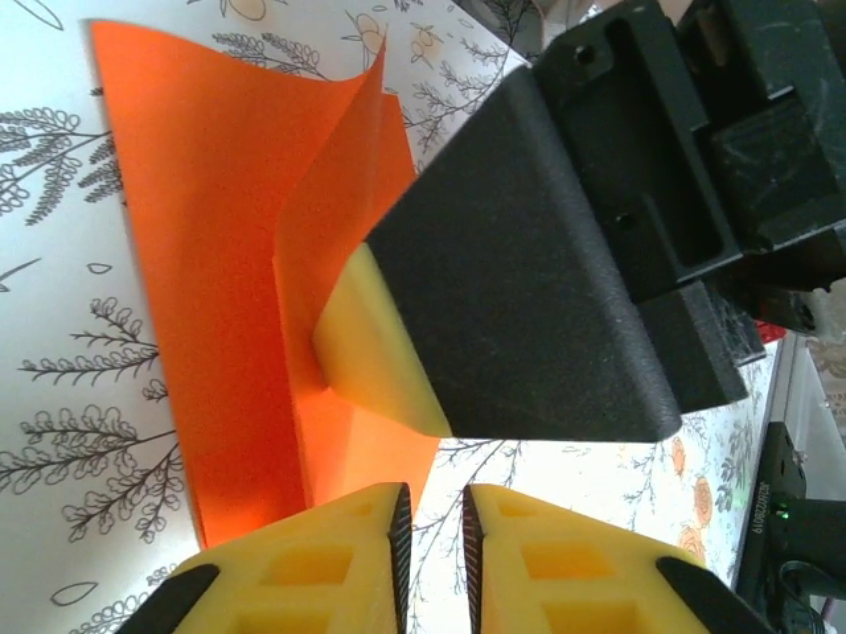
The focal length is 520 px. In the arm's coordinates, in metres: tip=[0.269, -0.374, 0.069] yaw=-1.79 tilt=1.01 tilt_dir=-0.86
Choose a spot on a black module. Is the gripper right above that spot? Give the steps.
Black module: pixel (777, 528)
Where the gripper would land: (294, 498)
Error right in the image ~ 0.361 m
Error up in the image ~ -0.032 m
Image right, in the arm's axes = (cos(yaw), sin(yaw)) = (cos(-1.79), sin(-1.79)) = (-0.217, -0.976)
Image up, in the arm's axes = (-sin(yaw), cos(yaw)) = (0.976, -0.217)
Move = error right * image right + error up * image up = 0.361 * (-0.217, -0.976) + (-0.032) * (0.976, -0.217) = (-0.110, -0.345) m
New position = tip + move = (0.269, -0.374) + (-0.110, -0.345) = (0.159, -0.719) m
Length of the move = sqrt((-0.110)**2 + (-0.345)**2) = 0.362 m
Lined up (within 0.02 m)? 0.362 >= 0.02, so no
